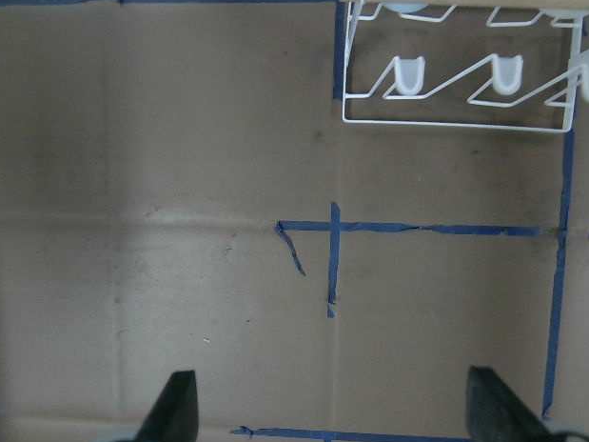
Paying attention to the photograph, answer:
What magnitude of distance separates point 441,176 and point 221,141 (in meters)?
0.239

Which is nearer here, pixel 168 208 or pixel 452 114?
pixel 452 114

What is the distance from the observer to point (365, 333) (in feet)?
1.603

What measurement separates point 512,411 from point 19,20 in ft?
1.883

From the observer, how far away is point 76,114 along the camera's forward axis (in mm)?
483

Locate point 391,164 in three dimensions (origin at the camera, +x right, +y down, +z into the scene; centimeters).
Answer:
(10.3, -6.0, 46.6)

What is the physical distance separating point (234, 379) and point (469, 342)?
266mm

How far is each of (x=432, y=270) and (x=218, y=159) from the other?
0.261 m

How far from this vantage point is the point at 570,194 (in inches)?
17.95

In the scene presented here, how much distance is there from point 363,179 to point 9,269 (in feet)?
1.364

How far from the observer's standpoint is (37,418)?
52.9 cm

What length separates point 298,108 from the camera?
467mm

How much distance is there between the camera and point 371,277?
481 millimetres

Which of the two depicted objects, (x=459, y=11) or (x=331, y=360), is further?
(x=331, y=360)

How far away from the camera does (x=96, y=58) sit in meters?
0.475

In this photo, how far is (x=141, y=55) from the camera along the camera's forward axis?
1.548 ft

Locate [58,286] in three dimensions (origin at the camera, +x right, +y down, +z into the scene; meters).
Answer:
(-0.270, 0.075, 0.507)

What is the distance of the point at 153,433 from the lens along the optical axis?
0.111 m

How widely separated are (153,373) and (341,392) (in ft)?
0.709

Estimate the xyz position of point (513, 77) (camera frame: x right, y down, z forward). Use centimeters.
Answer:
(14.9, -9.8, 29.7)
